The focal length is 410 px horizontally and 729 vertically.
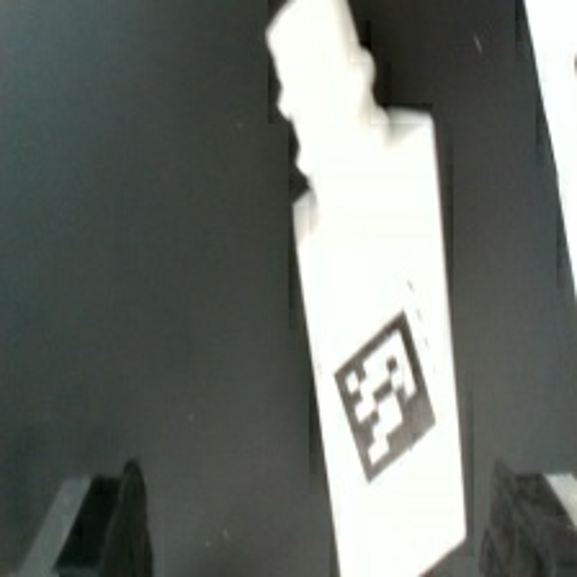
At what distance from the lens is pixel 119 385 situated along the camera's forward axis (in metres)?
0.137

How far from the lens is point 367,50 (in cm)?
12.4

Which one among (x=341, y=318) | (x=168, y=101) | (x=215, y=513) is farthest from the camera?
(x=215, y=513)

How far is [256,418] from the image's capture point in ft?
0.462

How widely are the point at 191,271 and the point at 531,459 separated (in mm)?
126

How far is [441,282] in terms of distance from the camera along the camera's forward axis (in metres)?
0.099

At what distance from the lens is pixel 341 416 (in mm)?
103

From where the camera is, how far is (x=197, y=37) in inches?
4.78

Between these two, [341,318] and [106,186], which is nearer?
[341,318]

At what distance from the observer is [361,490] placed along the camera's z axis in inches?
4.18

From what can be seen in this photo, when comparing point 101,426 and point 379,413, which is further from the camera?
point 101,426

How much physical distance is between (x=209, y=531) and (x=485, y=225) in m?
0.112

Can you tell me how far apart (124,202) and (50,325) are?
3.5 centimetres

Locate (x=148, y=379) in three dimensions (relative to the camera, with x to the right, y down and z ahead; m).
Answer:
(-0.049, 0.018, 0.137)

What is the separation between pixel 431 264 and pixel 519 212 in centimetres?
5.4

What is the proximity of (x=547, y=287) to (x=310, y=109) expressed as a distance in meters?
0.092

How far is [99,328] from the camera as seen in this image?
13.4cm

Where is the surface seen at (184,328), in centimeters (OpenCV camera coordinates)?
(-3.6, 0.8, 13.5)

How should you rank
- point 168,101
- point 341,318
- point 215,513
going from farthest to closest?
1. point 215,513
2. point 168,101
3. point 341,318

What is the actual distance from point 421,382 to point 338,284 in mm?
26

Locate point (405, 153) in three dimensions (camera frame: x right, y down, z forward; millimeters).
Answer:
(26, -17, 94)

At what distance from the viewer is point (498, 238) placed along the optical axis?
0.440ft

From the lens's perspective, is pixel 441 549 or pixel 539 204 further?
pixel 539 204
